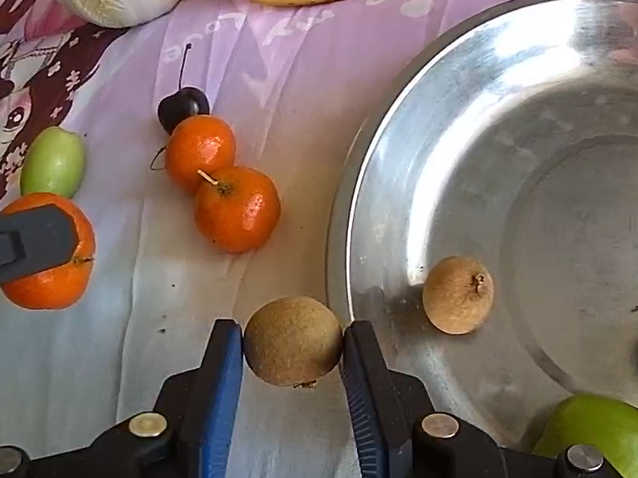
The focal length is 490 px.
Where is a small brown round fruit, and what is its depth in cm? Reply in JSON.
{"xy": [459, 285], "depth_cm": 15.3}
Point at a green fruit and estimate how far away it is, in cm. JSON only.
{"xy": [56, 153], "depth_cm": 25.5}
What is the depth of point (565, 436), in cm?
11.5
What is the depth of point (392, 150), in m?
0.182
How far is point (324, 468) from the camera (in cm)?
15.5
